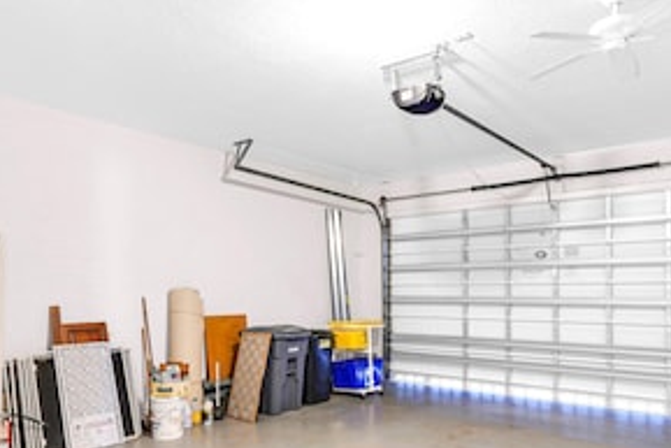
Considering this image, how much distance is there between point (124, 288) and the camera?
4838 mm

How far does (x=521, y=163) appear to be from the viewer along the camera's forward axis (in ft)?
20.6

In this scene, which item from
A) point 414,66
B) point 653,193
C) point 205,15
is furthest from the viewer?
point 653,193

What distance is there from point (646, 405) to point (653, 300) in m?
1.06

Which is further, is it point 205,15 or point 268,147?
point 268,147

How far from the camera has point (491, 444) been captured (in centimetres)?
405

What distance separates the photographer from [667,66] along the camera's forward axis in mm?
3706

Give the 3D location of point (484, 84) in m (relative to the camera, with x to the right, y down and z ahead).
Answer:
(1.12, -1.02, 4.08)

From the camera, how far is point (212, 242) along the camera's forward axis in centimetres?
566

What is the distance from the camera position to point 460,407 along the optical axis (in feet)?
17.9

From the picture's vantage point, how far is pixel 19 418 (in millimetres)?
3808

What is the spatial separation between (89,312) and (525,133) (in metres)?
4.34

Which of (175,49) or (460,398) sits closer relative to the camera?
(175,49)

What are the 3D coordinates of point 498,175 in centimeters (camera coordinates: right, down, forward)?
(198, -55, 648)

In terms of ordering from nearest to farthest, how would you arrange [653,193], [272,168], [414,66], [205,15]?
[205,15], [414,66], [653,193], [272,168]

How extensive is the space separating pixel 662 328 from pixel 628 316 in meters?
0.33

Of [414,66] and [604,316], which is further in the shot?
[604,316]

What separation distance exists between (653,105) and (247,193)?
13.2ft

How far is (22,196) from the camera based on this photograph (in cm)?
430

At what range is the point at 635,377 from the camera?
5.22 meters

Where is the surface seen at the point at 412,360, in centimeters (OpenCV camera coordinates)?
(104, 186, 695)

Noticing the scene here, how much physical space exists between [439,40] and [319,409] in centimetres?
375

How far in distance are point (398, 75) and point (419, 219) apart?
3.50m
